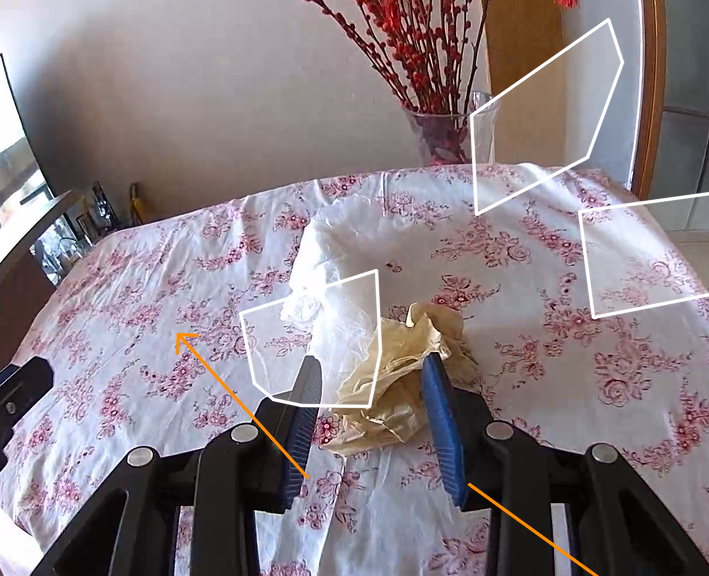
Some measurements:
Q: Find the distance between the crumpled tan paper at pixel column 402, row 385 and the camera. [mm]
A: Roughly 156 millimeters.
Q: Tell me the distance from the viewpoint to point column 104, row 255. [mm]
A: Roughly 401 millimeters.
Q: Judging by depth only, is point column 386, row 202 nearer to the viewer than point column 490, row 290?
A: No.
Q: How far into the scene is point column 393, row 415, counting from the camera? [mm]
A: Roughly 160 millimeters.
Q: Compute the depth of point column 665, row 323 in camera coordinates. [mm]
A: Roughly 165 millimeters.
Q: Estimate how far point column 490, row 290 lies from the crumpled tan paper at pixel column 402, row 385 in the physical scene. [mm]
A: Roughly 106 millimeters.
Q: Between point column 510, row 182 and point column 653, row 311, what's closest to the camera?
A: Point column 653, row 311.
